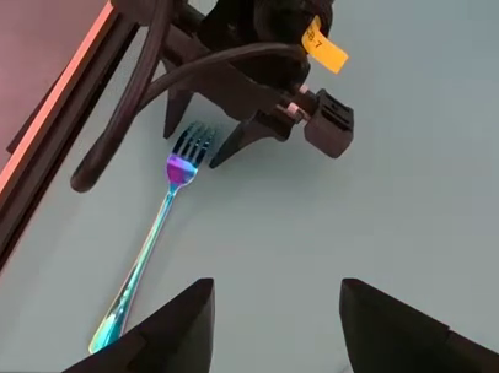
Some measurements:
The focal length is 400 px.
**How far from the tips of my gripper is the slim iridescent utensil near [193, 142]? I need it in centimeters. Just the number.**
23.9

